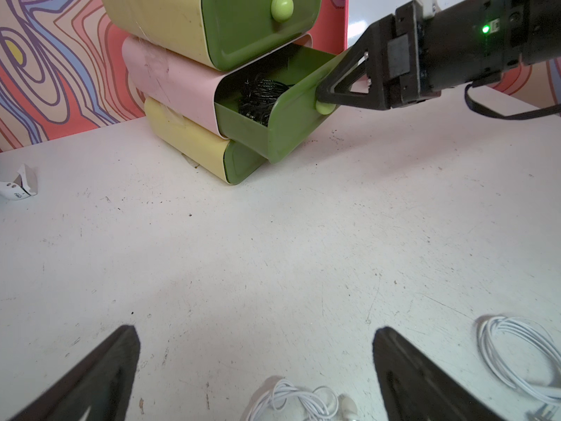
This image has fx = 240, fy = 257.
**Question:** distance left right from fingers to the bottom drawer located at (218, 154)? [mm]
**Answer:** My estimate is 55 millimeters left.

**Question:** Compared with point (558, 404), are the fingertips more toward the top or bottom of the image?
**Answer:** The fingertips are closer to the top edge than point (558, 404).

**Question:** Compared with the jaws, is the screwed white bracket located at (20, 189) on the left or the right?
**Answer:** From what I can see, left.

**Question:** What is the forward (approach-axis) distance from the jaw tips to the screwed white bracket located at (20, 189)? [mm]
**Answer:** The screwed white bracket located at (20, 189) is 253 millimeters ahead.

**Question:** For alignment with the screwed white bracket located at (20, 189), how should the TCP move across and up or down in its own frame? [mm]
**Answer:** The sideways and vertical offset from the gripper's axis to the screwed white bracket located at (20, 189) is 350 millimeters left and 45 millimeters down.

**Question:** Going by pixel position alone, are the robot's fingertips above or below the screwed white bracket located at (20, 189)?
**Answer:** In the 2D image, the robot's fingertips are below the screwed white bracket located at (20, 189).

